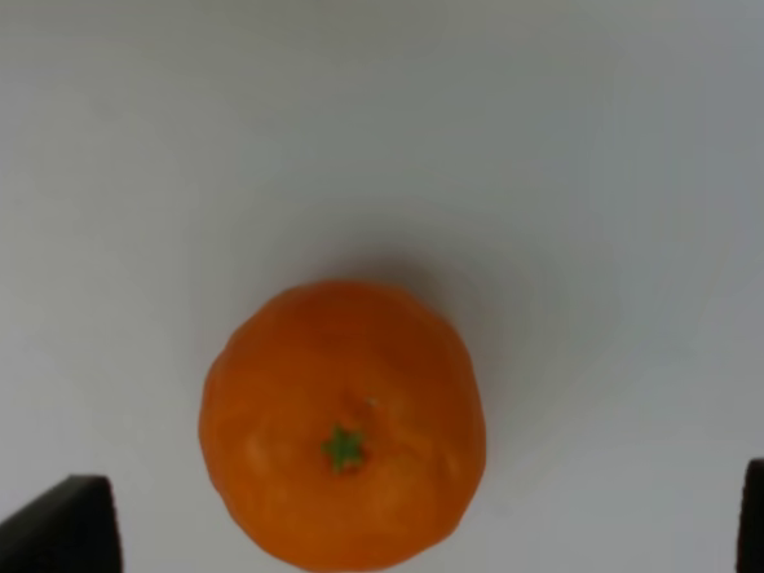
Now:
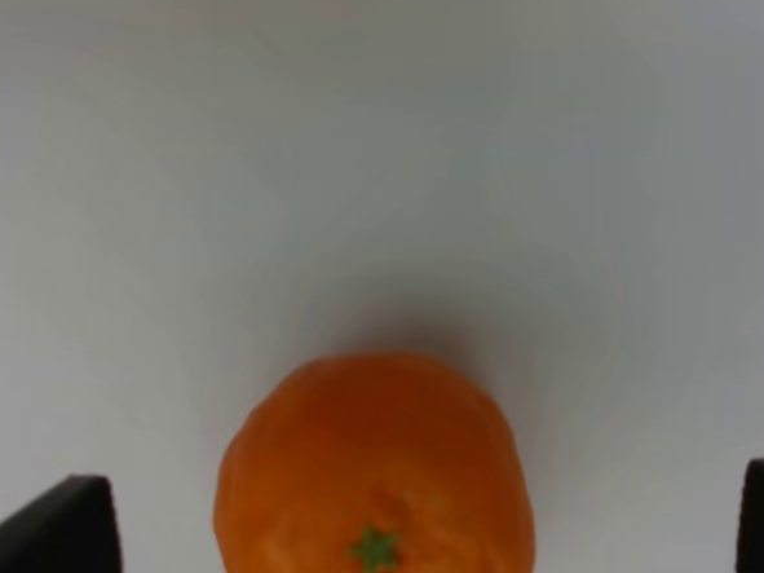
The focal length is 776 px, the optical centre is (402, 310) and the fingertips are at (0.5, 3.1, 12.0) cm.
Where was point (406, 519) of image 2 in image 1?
[372, 421]
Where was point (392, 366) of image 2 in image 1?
[362, 291]
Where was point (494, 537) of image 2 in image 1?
[449, 439]
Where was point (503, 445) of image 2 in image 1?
[461, 364]
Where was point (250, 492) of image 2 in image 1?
[232, 399]
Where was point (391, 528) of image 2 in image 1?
[357, 428]
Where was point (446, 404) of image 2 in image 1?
[409, 325]
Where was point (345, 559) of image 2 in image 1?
[316, 455]
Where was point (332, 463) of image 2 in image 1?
[306, 372]
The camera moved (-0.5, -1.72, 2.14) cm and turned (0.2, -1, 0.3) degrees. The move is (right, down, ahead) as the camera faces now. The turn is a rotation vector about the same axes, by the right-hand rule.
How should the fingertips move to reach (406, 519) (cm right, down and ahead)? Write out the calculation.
In image 1: (372, 421)
Lens distortion: small
Without the rotation = (372, 421) rotated by (-0.2, 1, -0.3) degrees = (386, 424)
Shift in y = 424 - 519 = -95 px
Pixels from centre = 424 - 310 = 114 px
Depth = (focal length · move down - pixels from centre · move ahead) / shift = (776 · (-1.72) - 114 · 2.14) / (-95) = (-1334.72 - 243.96) / (-95) = -1578.68 / (-95) = 16.6 cm
Right of the camera = (x - centre x) · depth / focal length = (406 - 402) · 16.6 / 776 = 0.1 cm
Down from the camera = (y - centre y) · depth / focal length = (519 - 310) · 16.6 / 776 = 4.5 cm
Offset = (right, down, depth) - fingertips = (0.1, 4.5, 16.6) - (0.5, 3.1, 12.0) = (-0.4, 1.4, 4.6) cm
If I closed now, would that point be between the fingertips? no
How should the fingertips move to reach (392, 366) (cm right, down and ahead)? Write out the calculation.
In image 1: (362, 291)
Lens distortion: small
Without the rotation = (362, 291) rotated by (-0.2, 1, -0.3) degrees = (375, 294)
Shift in y = 294 - 366 = -72 px
Pixels from centre = 294 - 310 = -16 px
Depth = (focal length · move down - pixels from centre · move ahead) / shift = (776 · (-1.72) - (-16) · 2.14) / (-72) = (-1334.72 - (-34.24)) / (-72) = -1300.48 / (-72) = 18.1 cm
Right of the camera = (x - centre x) · depth / focal length = (392 - 402) · 18.1 / 776 = -0.2 cm
Down from the camera = (y - centre y) · depth / focal length = (366 - 310) · 18.1 / 776 = 1.3 cm
Offset = (right, down, depth) - fingertips = (-0.2, 1.3, 18.1) - (0.5, 3.1, 12.0) = (-0.7, -1.8, 6.1) cm
If I closed now, would that point be between the fingertips? no
